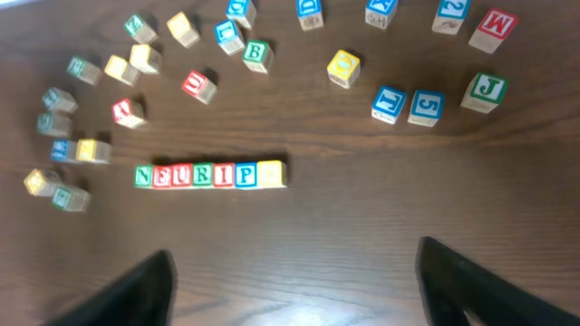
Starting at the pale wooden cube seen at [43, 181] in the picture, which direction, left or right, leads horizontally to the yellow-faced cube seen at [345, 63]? Right
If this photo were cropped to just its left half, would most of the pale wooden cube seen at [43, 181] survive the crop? Yes
